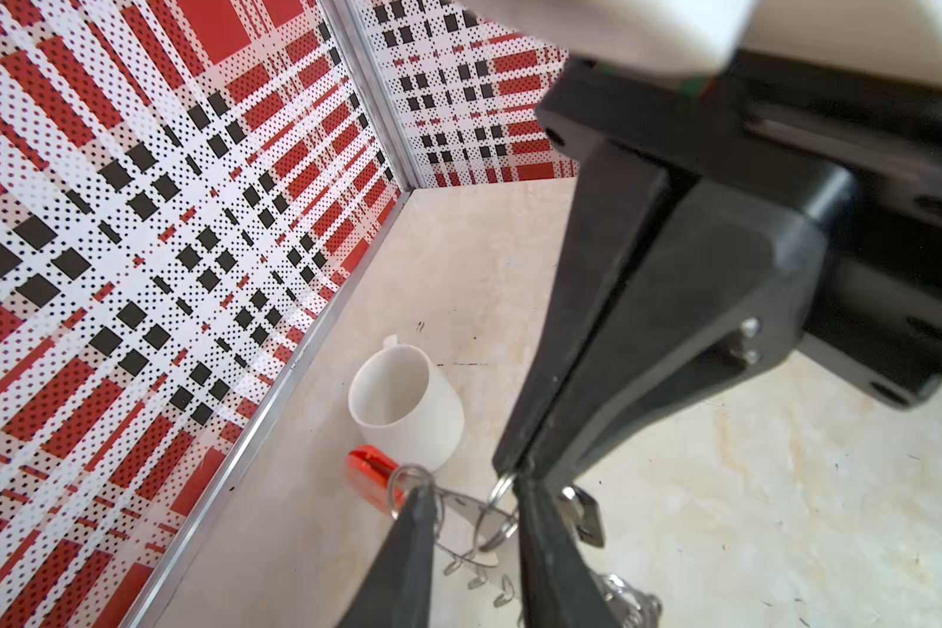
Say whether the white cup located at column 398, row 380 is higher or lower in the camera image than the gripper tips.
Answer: higher
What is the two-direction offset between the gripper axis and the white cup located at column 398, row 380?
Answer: left by 7.3 cm; down by 17.3 cm
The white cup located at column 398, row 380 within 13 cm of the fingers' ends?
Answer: no
